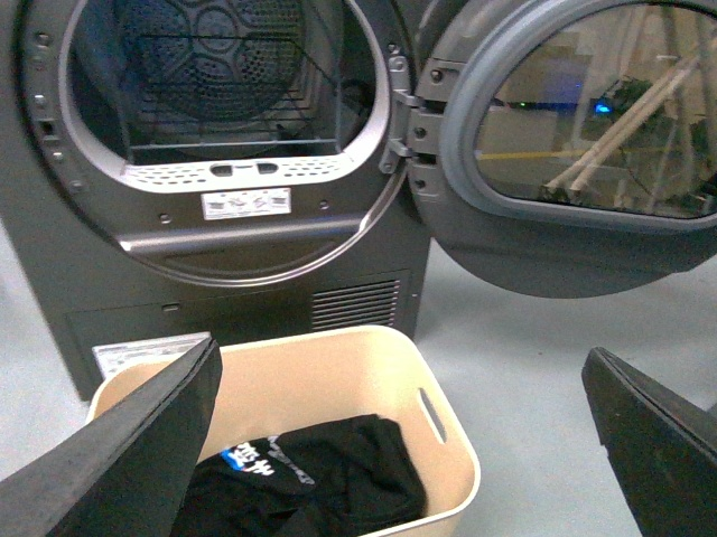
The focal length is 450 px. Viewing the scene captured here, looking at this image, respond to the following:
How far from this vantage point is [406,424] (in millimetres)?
559

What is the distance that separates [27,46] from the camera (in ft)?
1.464

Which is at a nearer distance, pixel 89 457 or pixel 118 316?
pixel 89 457

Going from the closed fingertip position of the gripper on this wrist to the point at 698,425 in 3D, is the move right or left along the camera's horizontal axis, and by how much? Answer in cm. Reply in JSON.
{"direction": "right", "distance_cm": 4.6}

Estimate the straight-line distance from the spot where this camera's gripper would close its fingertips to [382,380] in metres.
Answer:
0.507

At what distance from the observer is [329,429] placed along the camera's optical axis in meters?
0.583

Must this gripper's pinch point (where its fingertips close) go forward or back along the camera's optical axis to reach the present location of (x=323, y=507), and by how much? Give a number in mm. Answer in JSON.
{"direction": "forward", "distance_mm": 384}

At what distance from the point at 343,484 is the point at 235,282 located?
320mm

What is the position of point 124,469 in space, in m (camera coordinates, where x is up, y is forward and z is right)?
(-0.029, 0.066, -0.035)

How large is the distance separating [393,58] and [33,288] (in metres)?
0.547

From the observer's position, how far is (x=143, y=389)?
0.079 metres

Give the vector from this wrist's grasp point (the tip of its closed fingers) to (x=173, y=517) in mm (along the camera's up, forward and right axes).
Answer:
(-27, -19, -45)

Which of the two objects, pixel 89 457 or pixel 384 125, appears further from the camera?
pixel 384 125

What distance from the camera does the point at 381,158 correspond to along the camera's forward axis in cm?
63.7

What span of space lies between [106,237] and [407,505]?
49.5 cm

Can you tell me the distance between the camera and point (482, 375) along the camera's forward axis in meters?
0.806

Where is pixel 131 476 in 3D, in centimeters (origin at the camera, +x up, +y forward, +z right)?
(-3.1, 6.8, -3.5)

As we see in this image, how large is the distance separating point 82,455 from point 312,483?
1.644 ft

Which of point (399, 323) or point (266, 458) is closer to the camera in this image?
point (266, 458)

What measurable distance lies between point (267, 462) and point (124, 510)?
51.4cm

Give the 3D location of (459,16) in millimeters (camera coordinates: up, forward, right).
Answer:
(297, 507, 116)

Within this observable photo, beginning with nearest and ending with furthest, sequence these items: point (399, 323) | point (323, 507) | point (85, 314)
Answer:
point (323, 507) < point (85, 314) < point (399, 323)

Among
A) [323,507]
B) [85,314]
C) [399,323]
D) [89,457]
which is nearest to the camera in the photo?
[89,457]

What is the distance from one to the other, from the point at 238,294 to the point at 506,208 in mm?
405

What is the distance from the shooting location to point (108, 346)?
637 mm

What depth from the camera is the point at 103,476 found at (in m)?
0.062

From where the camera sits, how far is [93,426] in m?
0.070
